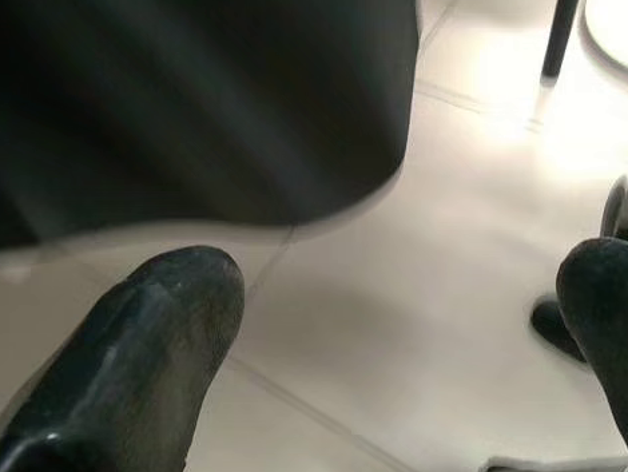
[INFO] distance from camera to the point at (226, 289): 9cm
[INFO] camera range to the point at (94, 342): 6cm
[INFO] nearer item, the point at (246, 368) vs the point at (203, 380): the point at (203, 380)
[INFO] the point at (465, 15) → the point at (246, 368) length: 66cm
[INFO] real distance the point at (203, 380) to the point at (182, 352): 1cm
[INFO] farther from camera (the point at (465, 15) vs the point at (159, 444)): the point at (465, 15)
[INFO] camera depth of the point at (182, 352): 7cm
